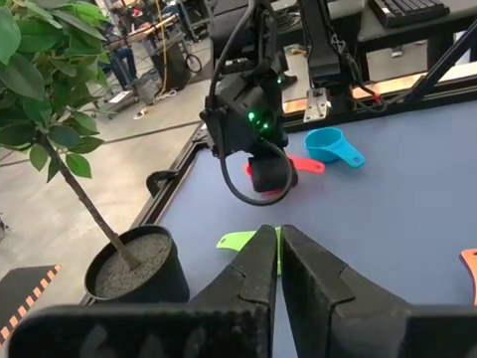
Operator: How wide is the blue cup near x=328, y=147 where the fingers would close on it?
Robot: 65 mm
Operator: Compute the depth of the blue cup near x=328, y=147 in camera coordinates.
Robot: 589 mm
